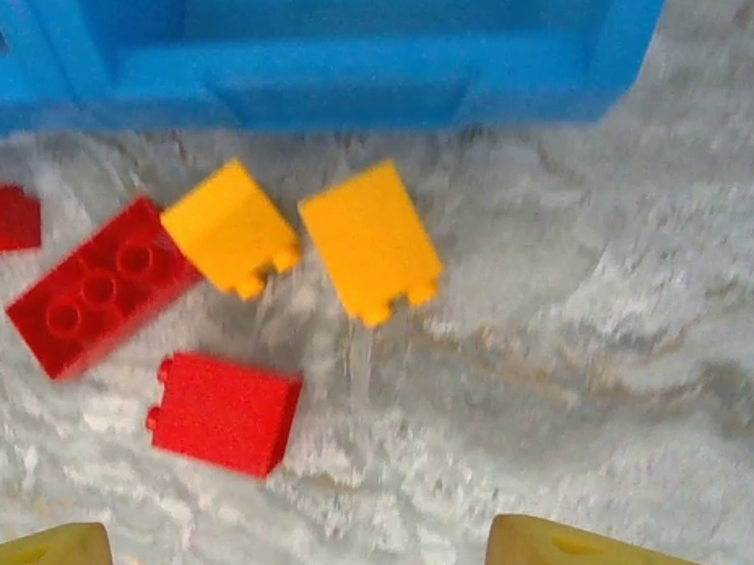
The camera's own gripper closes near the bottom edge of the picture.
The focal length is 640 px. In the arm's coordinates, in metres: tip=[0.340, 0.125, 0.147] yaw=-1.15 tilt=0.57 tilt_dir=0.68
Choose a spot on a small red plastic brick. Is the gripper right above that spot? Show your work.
Small red plastic brick: at (130, 270)
Spot straight below the gripper: (360, 450)
Error right in the image ≈ -0.074 m
Error up in the image ≈ 0.064 m
Image right, in the arm's axes = (cos(yaw), sin(yaw)) = (cos(-1.15), sin(-1.15)) = (0.408, -0.913)
Image up, in the arm's axes = (-sin(yaw), cos(yaw)) = (0.913, 0.408)
Move = error right × image right + error up × image up = -0.074 × (0.408, -0.913) + 0.064 × (0.913, 0.408) = (0.028, 0.094) m
New position = tip + move = (0.340, 0.125) + (0.028, 0.094) = (0.368, 0.219) m
Length of the move = √(0.028² + 0.094²) = 0.098 m
Lined up (within 0.02 m)? 0.098 ≥ 0.02, so no
